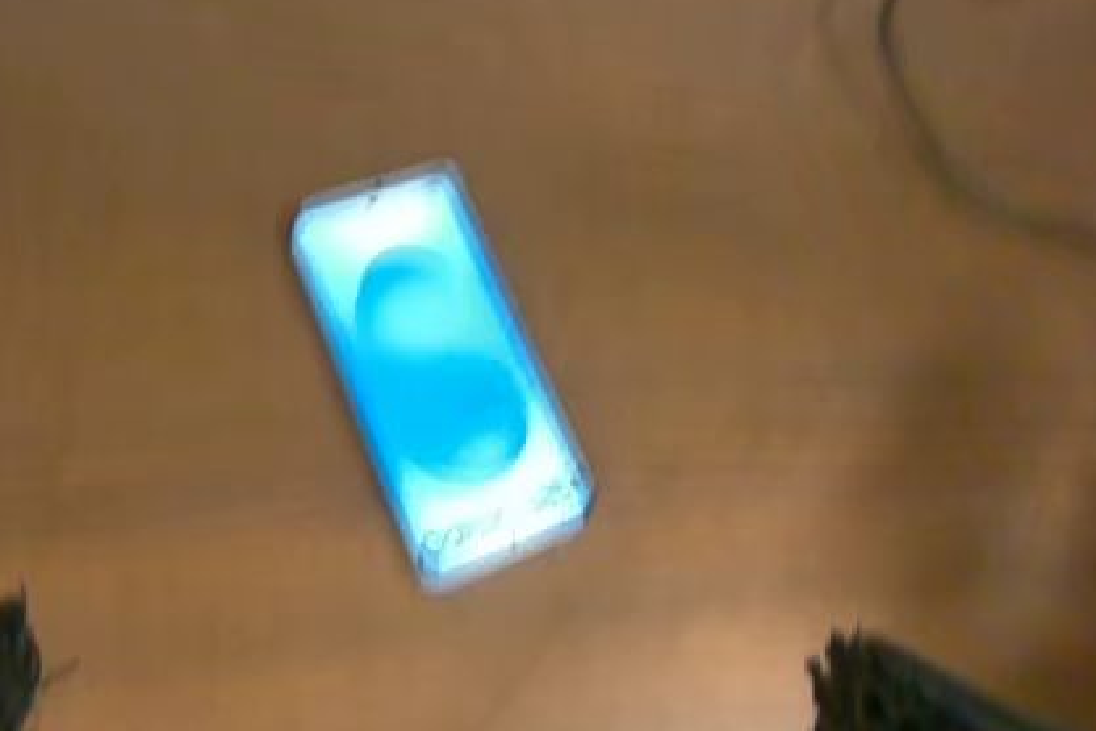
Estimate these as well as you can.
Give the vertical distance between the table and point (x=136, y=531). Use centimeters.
0.0
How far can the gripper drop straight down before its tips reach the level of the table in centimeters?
23.1
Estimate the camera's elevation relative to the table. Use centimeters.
33.0
